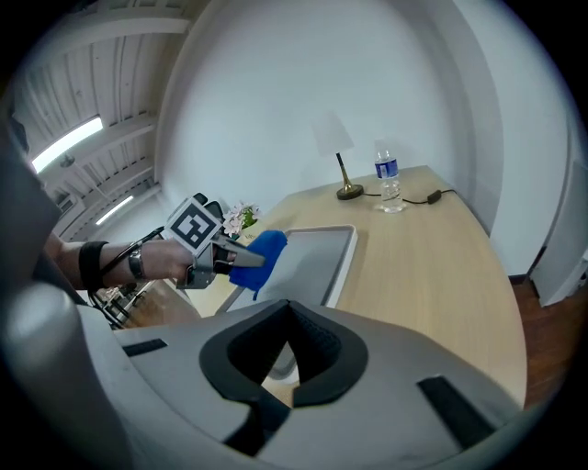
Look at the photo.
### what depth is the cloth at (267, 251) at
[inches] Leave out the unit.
11.4

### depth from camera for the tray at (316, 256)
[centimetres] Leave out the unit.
36.0

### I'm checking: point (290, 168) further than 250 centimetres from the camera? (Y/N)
N

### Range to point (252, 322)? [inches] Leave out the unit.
2.7

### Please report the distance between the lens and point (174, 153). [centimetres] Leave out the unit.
181.9

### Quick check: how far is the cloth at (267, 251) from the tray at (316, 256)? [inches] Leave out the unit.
5.4

